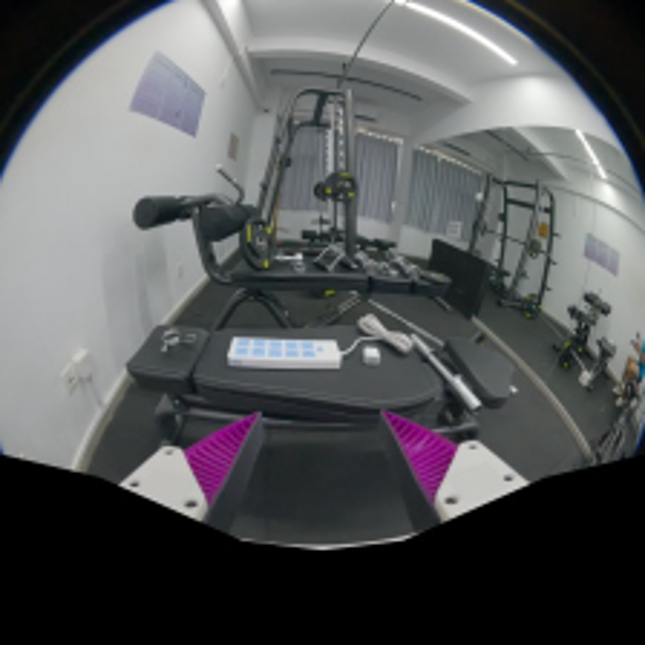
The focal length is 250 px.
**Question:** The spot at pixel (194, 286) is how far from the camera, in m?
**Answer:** It's roughly 2.138 meters from the lens.

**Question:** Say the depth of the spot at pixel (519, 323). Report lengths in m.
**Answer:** The depth is 2.708 meters.

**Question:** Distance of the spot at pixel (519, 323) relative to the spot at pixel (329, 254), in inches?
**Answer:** Best guess: 121.0 inches.

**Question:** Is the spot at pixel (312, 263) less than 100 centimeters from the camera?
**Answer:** Nope.

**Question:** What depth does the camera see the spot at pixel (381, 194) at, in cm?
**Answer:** That's 445.2 centimeters.

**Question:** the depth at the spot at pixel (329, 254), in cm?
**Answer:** 131.5 centimeters from the camera.

